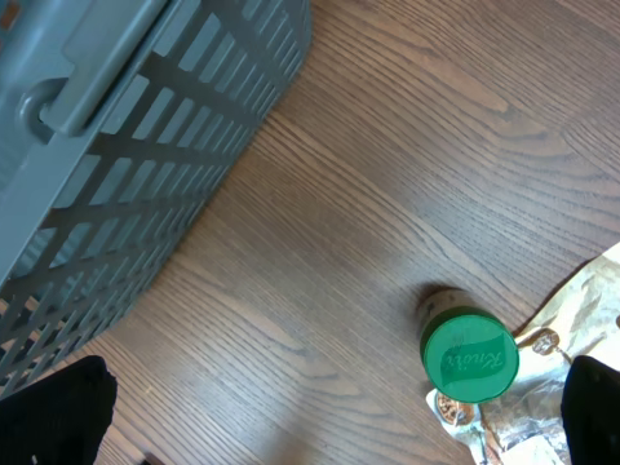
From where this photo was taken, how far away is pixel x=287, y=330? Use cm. The depth is 40.3 cm.
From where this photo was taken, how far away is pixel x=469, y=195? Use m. Roughly 0.366 m.
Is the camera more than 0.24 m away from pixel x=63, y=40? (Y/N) Y
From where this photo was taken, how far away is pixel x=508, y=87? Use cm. Around 35.5 cm.
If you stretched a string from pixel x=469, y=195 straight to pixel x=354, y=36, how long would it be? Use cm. approx 17.4 cm
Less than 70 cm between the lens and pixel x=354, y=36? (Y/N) Y
